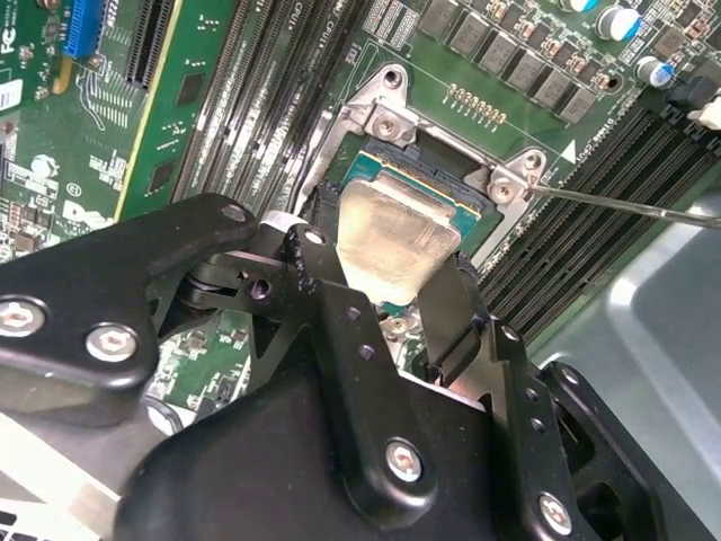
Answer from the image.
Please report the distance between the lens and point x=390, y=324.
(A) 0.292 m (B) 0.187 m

(B)

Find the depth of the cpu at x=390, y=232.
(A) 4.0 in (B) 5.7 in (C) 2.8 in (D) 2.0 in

(B)

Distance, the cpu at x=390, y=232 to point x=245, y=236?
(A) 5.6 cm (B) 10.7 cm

(A)

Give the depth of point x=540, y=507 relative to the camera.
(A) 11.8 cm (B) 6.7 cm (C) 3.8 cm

(B)

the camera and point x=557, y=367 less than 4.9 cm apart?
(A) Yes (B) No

(B)

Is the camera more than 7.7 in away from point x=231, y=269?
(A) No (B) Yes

(A)

